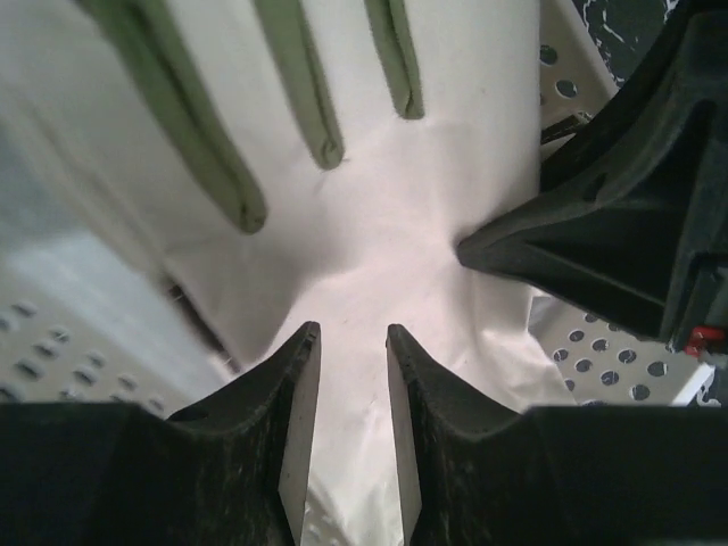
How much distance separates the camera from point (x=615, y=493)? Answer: Approximately 3.0 centimeters.
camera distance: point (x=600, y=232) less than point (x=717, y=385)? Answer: Yes
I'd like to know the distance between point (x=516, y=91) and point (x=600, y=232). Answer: That's roughly 5.1 centimeters.
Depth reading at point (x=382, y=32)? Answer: About 12.8 centimeters.
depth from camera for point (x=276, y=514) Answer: It's about 7.3 centimeters away.
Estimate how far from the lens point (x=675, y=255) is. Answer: Approximately 12.6 centimeters.
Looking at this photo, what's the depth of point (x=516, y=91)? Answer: The camera is 12.2 centimeters from point (x=516, y=91).
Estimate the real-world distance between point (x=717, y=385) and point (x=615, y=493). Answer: Approximately 42.1 centimeters.
